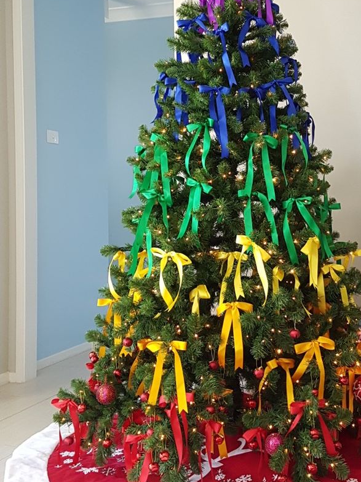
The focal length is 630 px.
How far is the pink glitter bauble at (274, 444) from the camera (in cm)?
185.8
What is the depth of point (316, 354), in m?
1.94
